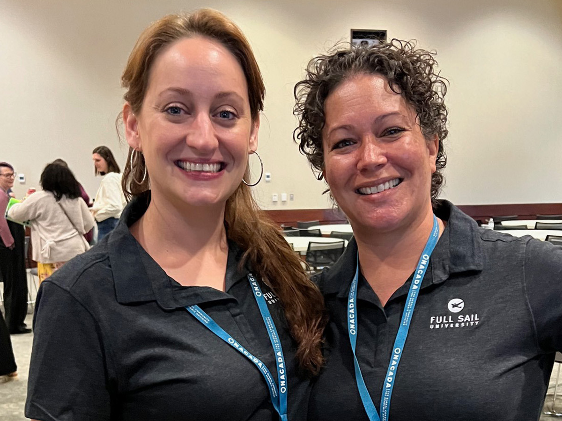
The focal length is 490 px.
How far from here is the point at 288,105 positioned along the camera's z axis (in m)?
9.23

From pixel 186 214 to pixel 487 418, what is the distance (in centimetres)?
86

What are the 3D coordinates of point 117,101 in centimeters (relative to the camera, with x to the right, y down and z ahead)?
(-288, -193, 893)

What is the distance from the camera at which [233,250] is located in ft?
4.47

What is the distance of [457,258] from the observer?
122 centimetres

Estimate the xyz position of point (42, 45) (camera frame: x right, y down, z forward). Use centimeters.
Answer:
(-404, -282, 867)

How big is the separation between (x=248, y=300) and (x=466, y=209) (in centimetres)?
930

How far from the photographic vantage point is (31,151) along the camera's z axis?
28.6 feet

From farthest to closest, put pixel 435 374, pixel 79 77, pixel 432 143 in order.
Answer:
1. pixel 79 77
2. pixel 432 143
3. pixel 435 374

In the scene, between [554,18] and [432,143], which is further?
[554,18]

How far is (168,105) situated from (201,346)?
0.56 meters

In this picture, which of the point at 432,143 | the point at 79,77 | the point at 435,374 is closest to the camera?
the point at 435,374

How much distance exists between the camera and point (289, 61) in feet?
30.0

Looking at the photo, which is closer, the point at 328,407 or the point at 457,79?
the point at 328,407

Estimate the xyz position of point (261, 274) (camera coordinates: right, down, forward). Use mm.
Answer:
(-53, 174, 1344)

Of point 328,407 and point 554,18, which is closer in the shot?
point 328,407

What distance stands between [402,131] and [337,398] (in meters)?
0.68

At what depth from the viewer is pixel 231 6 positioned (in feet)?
29.3

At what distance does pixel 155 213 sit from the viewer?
1.28m

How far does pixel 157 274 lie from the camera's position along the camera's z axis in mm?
1174

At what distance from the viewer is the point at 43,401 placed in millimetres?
1017

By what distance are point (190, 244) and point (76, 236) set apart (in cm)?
422

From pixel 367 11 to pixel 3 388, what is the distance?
8.22m
